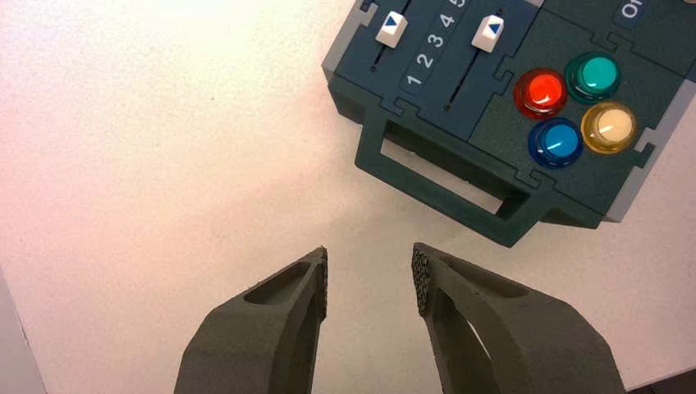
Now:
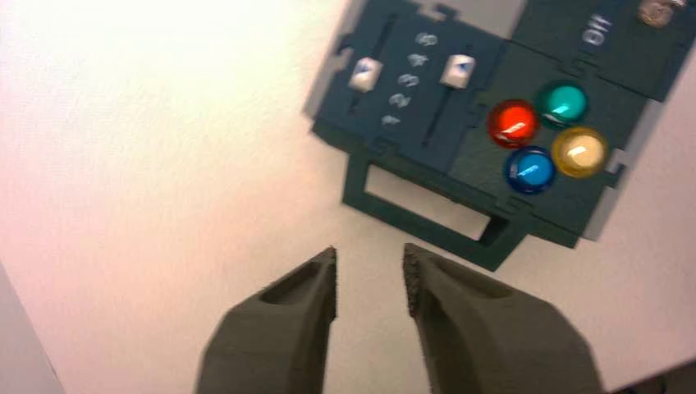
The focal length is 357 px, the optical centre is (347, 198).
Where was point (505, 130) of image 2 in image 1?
[532, 99]
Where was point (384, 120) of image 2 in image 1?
[406, 80]
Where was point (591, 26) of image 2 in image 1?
[627, 1]
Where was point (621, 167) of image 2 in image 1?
[650, 146]
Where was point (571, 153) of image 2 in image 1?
[600, 127]
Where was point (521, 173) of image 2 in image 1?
[546, 145]
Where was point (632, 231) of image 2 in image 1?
[646, 227]
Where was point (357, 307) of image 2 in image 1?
[356, 288]
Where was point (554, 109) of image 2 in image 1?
[585, 81]
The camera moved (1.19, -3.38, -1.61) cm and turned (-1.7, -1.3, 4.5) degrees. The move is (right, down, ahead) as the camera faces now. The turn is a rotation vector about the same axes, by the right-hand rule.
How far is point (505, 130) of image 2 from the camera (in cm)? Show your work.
In image 1: (532, 99)
Lens distortion: small
Without the rotation = (532, 99) rotated by (1.7, 1.3, -4.5) degrees = (535, 71)
Shift in y = 71 - 130 = -59 px
Pixels from centre = 71 - 198 = -127 px
Depth = (focal length · move down - pixels from centre · move ahead) / shift = (357 · (-3.38) - (-127) · (-1.61)) / (-59) = (-1206.66 - 204.47) / (-59) = -1411.13 / (-59) = 23.9 cm
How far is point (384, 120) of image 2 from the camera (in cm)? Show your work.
In image 1: (406, 80)
Lens distortion: small
Without the rotation = (406, 80) rotated by (1.7, 1.3, -4.5) degrees = (405, 63)
Shift in y = 63 - 120 = -57 px
Pixels from centre = 63 - 198 = -135 px
Depth = (focal length · move down - pixels from centre · move ahead) / shift = (357 · (-3.38) - (-135) · (-1.61)) / (-57) = (-1206.66 - 217.35) / (-57) = -1424.01 / (-57) = 25.0 cm
